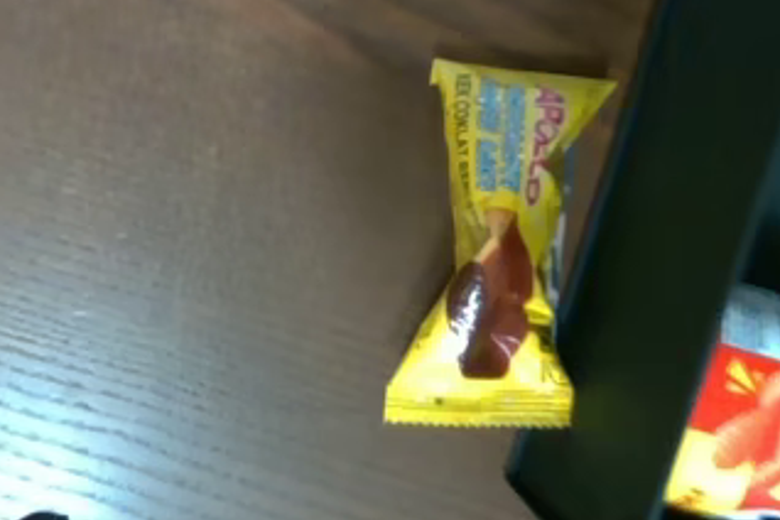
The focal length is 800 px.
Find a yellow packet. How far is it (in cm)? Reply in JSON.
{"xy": [479, 376], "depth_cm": 22.9}
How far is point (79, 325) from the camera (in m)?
0.244
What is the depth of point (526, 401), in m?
0.231
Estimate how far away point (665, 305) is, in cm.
20.0
